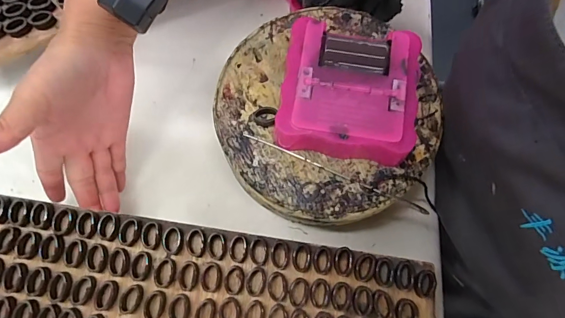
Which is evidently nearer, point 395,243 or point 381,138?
point 381,138

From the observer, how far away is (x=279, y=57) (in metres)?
0.336

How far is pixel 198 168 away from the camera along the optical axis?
35.0 centimetres

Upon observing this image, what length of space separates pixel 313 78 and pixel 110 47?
15.3 centimetres

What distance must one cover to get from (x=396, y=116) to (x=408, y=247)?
13.1 cm

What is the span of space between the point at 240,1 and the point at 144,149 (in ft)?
0.657

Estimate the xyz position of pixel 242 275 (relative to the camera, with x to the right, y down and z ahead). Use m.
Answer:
(-0.031, 0.091, 0.286)

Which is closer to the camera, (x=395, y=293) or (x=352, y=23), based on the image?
(x=395, y=293)

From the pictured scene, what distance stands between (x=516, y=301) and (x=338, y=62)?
0.673 ft

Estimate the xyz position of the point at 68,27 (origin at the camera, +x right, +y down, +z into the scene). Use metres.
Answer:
(-0.145, -0.089, 0.247)

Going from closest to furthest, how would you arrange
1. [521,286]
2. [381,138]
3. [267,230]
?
1. [521,286]
2. [381,138]
3. [267,230]

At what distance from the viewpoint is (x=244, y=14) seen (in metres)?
0.414

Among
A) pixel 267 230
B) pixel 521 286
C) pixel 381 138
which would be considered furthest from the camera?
pixel 267 230

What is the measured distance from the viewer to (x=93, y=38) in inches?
10.05

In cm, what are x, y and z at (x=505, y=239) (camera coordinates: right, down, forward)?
(13.8, 5.0, 22.9)

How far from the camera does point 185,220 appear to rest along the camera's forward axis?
1.092 ft

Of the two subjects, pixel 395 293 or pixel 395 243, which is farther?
pixel 395 243

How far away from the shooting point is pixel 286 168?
0.992ft

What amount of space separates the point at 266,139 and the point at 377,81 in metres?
0.101

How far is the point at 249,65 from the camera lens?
13.08 inches

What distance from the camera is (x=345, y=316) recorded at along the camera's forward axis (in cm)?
28.1

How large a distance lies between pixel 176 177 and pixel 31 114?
0.437 feet

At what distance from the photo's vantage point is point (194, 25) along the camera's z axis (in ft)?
1.343
